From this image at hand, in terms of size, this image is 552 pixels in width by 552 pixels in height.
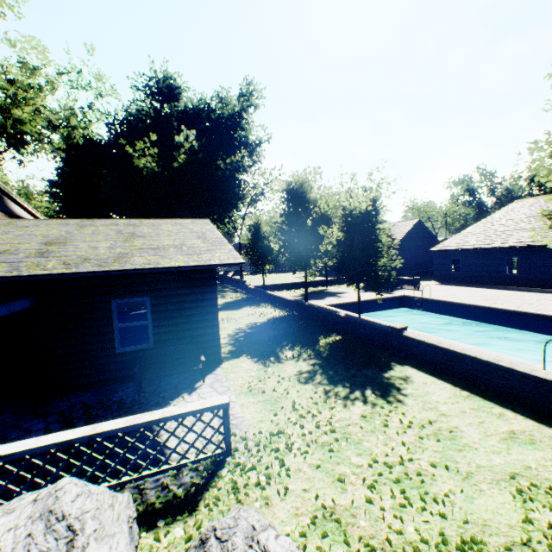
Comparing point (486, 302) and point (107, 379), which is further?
point (486, 302)

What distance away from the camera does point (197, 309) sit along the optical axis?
9.10 m

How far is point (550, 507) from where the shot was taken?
146 inches

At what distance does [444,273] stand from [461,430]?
1113 inches

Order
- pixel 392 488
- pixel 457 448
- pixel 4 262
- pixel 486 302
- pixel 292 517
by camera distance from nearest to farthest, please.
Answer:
pixel 292 517
pixel 392 488
pixel 457 448
pixel 4 262
pixel 486 302

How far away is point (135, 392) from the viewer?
7.80 m

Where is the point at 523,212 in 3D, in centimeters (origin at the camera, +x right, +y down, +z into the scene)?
(2278, -582, 2536)

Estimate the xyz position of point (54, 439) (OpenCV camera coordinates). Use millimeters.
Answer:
(-3250, 2401, 4055)

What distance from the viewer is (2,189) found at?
583 inches

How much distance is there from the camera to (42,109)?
872 inches

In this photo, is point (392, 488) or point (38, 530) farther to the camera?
point (392, 488)

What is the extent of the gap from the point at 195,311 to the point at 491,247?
89.8ft

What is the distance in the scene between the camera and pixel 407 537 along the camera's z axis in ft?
11.3

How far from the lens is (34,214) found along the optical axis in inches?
730

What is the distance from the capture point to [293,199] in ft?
59.0

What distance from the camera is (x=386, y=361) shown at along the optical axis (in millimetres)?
8992

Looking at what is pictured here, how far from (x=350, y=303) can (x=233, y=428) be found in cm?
1599

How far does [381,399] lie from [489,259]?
83.8ft

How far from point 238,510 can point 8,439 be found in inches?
224

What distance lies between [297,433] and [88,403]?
569 centimetres

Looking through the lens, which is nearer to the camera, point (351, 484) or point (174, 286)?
point (351, 484)

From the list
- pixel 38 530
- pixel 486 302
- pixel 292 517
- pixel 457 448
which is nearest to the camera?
pixel 38 530

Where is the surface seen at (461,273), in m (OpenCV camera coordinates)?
(18.66, -0.22, 27.84)
